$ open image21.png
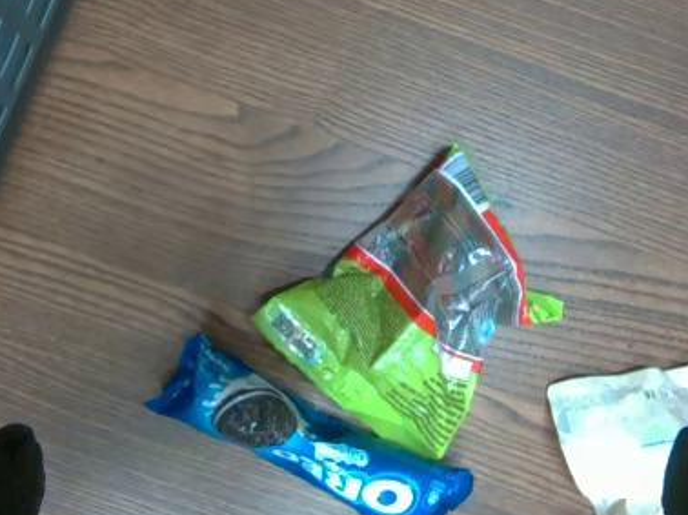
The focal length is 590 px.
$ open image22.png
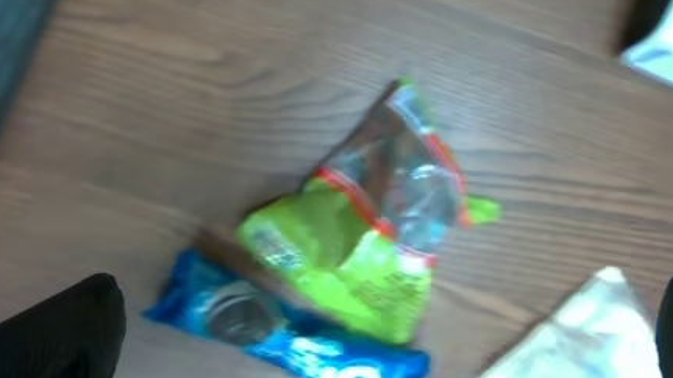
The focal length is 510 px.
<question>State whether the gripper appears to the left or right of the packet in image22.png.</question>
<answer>right</answer>
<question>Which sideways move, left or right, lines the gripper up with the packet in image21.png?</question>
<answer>right</answer>
